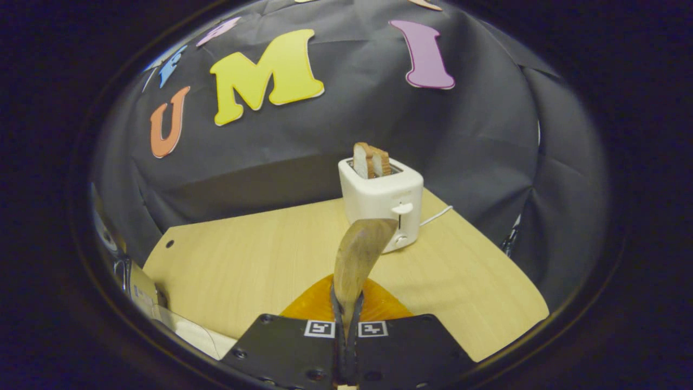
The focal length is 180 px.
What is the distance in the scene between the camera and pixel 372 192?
259 millimetres

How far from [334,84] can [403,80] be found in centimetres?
19.0

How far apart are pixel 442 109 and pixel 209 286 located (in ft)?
2.668

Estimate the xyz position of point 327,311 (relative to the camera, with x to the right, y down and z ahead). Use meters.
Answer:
(-0.009, 0.065, 0.087)

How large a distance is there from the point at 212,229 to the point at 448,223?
73.4cm

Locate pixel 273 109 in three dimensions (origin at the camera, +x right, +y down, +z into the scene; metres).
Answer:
(-0.196, -0.322, 0.396)

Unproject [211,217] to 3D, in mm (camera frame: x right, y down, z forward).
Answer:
(-553, 30, 598)

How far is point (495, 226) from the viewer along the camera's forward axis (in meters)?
0.491

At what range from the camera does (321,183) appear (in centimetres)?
54.0

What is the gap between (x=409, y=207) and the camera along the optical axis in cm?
27.3

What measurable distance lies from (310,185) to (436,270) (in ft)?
1.428

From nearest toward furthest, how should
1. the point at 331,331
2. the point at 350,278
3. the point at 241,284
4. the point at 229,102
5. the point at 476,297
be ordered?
1. the point at 331,331
2. the point at 350,278
3. the point at 476,297
4. the point at 241,284
5. the point at 229,102

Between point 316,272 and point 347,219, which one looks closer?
point 316,272

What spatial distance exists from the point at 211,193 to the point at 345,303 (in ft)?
2.237

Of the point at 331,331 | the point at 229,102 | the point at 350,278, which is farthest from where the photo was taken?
the point at 229,102

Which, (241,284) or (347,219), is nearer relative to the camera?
(241,284)

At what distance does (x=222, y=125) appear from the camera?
404 millimetres

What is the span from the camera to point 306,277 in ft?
1.013

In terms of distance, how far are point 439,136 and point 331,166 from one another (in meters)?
0.352

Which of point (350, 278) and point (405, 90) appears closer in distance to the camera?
point (350, 278)

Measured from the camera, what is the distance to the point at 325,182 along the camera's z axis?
537 millimetres

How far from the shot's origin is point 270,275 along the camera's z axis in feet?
1.041

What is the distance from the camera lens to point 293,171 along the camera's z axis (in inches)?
20.10
